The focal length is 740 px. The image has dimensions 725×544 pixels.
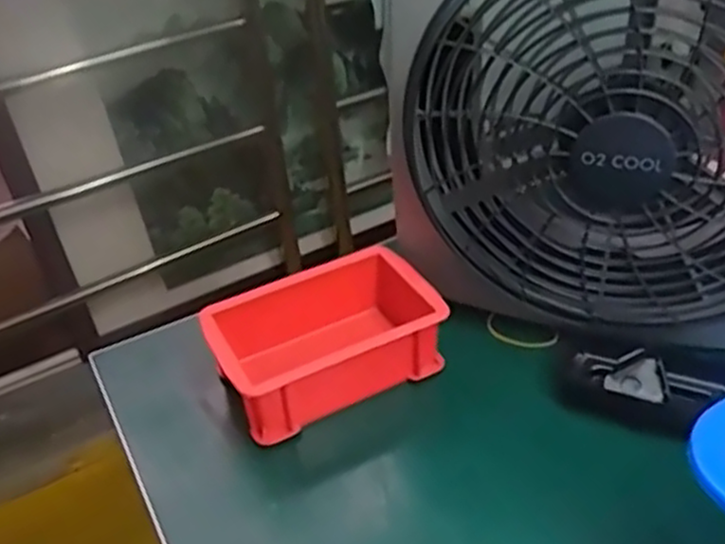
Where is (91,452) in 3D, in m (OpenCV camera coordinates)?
(-0.578, 0.385, 1.574)

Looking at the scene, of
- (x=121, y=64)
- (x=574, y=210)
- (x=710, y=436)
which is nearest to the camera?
(x=710, y=436)

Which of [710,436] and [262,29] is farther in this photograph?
[262,29]

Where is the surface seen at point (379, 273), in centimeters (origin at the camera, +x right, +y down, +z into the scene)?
(1.3, 0.1, 55.8)

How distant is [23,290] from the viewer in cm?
148.4

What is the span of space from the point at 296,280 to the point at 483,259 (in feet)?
0.44

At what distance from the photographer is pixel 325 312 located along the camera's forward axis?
555 mm

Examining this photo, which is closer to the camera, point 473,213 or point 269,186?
point 473,213

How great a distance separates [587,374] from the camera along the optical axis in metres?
0.49

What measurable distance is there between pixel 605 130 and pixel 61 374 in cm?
142.5

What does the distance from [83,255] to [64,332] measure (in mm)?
165

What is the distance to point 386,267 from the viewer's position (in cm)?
55.8

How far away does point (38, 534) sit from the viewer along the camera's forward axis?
4.780 ft

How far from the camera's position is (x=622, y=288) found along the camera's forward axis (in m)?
0.51

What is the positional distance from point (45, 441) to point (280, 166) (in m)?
0.76

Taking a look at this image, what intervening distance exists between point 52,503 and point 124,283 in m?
0.47

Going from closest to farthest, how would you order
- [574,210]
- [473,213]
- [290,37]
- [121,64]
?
[574,210], [473,213], [121,64], [290,37]

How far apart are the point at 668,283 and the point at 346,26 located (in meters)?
1.09

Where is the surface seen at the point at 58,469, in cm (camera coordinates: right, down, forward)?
(-64.4, 41.8, 156.2)

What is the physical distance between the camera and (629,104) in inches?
16.26

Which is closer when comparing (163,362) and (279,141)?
(163,362)

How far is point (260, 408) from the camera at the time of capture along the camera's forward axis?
0.45 meters

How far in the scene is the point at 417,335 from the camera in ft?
1.58
